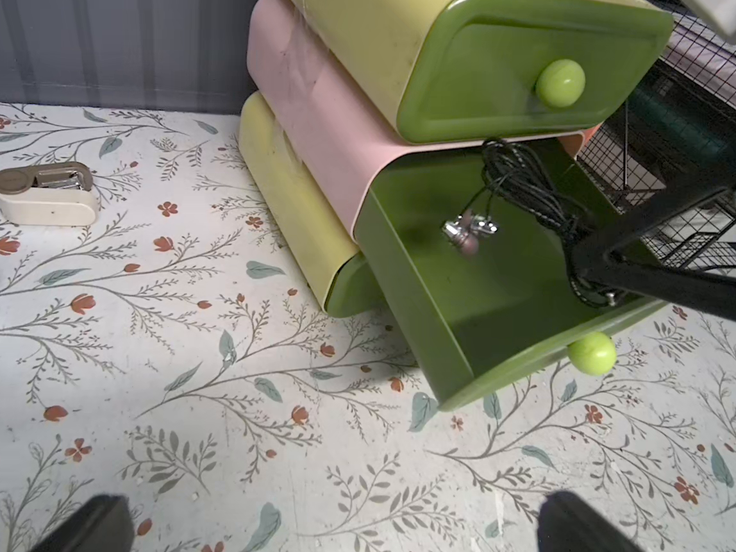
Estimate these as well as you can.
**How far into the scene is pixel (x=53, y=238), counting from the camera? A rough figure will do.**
Pixel (x=53, y=238) sits about 12 in away.

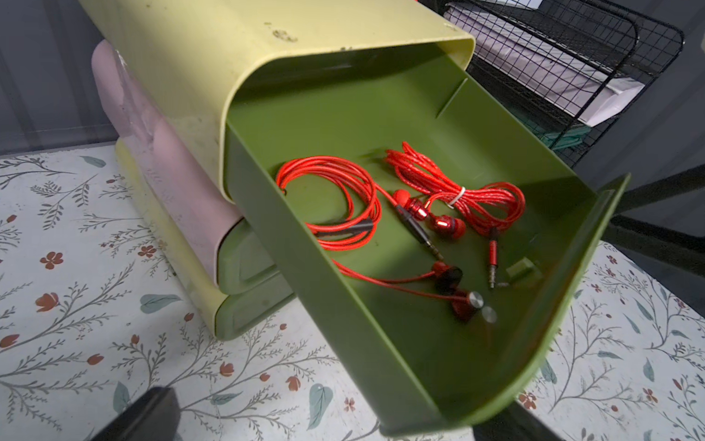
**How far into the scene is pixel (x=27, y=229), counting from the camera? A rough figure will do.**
Pixel (x=27, y=229) sits about 10 in away.

